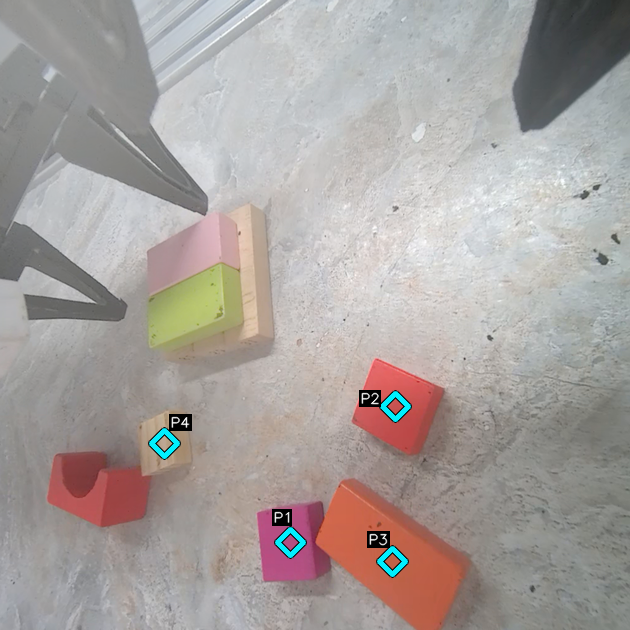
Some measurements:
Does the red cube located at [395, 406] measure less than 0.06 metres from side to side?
Yes
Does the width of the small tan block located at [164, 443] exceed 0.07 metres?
No
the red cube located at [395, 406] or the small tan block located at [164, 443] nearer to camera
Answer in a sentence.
Of the small tan block located at [164, 443] and the red cube located at [395, 406], the one nearer the lens is the red cube.
